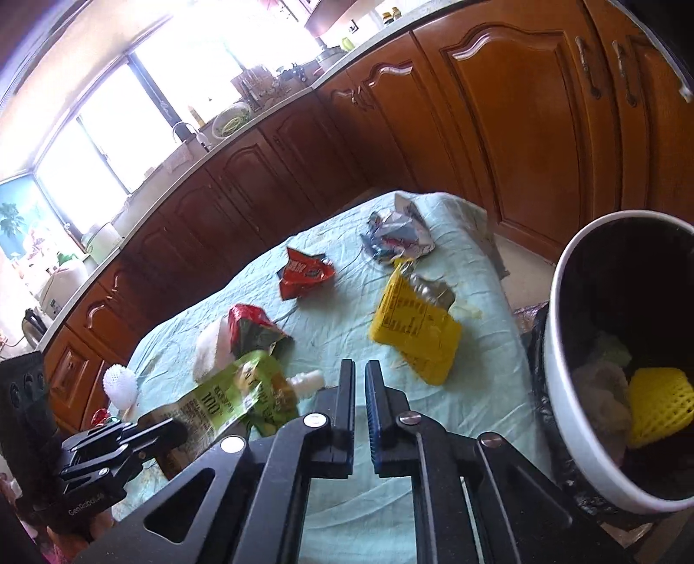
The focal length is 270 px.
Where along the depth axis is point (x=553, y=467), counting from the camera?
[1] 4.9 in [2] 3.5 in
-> 2
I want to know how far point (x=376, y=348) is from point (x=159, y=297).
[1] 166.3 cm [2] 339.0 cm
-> 1
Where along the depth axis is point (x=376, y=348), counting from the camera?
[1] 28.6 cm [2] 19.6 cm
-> 2
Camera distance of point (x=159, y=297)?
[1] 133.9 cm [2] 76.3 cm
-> 1
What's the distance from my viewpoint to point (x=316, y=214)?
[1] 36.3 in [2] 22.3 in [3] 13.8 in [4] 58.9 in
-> 4
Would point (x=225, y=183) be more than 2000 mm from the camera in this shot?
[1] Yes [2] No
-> 2
